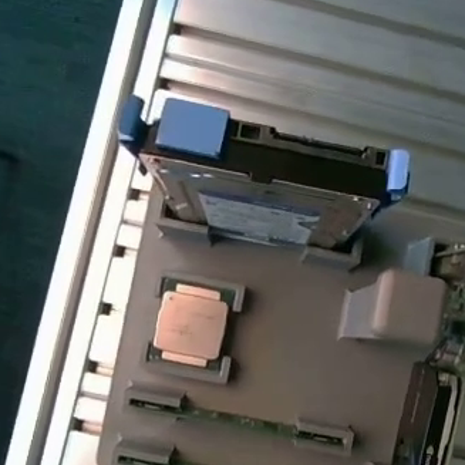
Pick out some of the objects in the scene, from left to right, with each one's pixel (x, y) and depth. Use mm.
- green ram stick: [171, 403], 347 mm
- cpu processor: [188, 340], 357 mm
- hard drive: [214, 169], 228 mm

